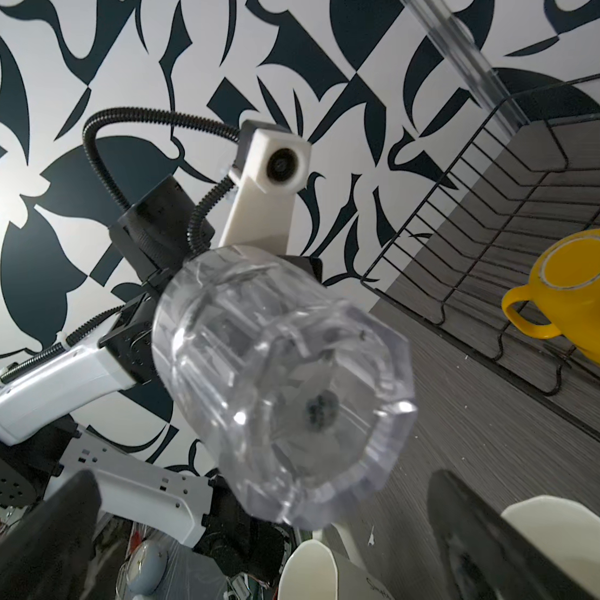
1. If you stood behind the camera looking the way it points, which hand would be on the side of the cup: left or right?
right
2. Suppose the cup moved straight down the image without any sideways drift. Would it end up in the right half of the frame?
yes
